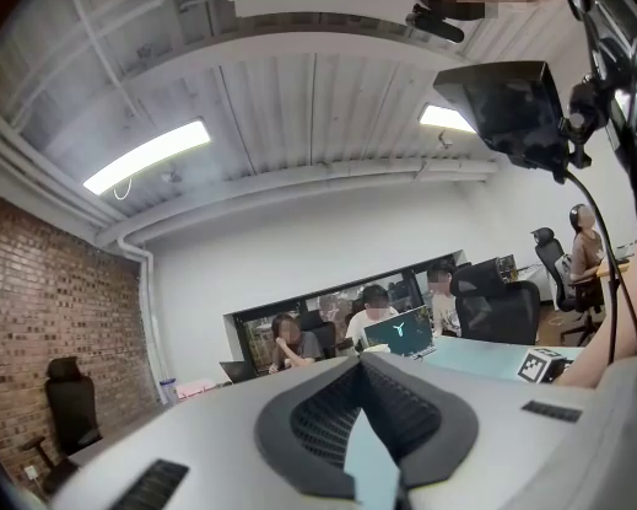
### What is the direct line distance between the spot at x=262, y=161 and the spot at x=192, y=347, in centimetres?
~230.4 centimetres

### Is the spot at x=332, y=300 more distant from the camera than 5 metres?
no

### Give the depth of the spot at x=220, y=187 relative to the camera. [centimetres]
Estimated at 174.7 centimetres.

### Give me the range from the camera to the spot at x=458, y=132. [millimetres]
Depth: 1918 millimetres.

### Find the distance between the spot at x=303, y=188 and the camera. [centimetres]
Depth: 195.5 centimetres.

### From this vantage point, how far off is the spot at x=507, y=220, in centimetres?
Roughly 193.7 centimetres from the viewpoint.

